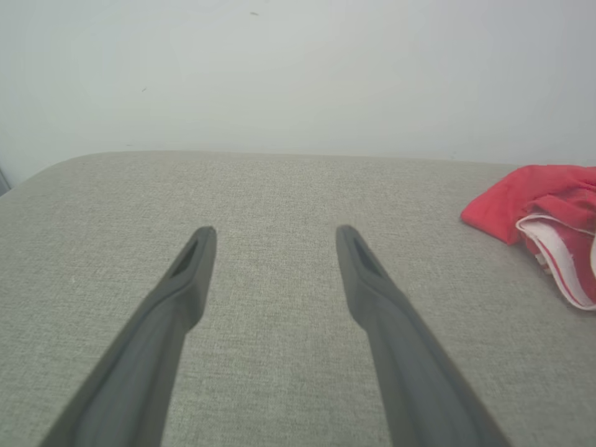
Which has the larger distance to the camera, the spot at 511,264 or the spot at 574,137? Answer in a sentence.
Comparing the spot at 574,137 and the spot at 511,264, the more distant object is the spot at 574,137.
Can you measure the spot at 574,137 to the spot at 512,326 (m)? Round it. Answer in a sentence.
In the real scene, the spot at 574,137 and the spot at 512,326 are separated by 0.56 meters, point to point.
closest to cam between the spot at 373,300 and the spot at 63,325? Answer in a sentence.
Of the spot at 373,300 and the spot at 63,325, the shallower in depth is the spot at 373,300.
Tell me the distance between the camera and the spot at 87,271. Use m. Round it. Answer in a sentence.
In this image, the depth of the spot at 87,271 is roughly 0.23 meters.
